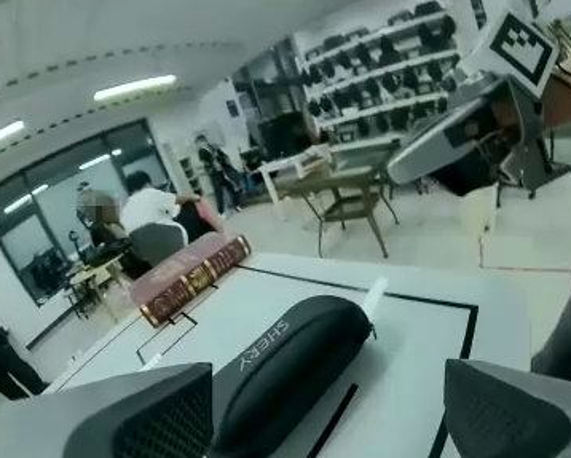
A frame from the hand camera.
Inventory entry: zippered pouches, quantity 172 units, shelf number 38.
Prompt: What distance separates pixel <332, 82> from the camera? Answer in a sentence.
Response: I'd say 274.3 centimetres.

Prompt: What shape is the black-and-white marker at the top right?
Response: Square

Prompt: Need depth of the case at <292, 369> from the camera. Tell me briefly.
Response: Around 15.7 centimetres.

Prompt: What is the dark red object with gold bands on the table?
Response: It looks like a thick hardcover book.

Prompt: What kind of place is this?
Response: It is an indoor workspace or lab with tables, chairs and shelves.

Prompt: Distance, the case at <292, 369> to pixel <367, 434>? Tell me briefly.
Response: 7.2 centimetres

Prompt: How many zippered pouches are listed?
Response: The entry lists 172 units.

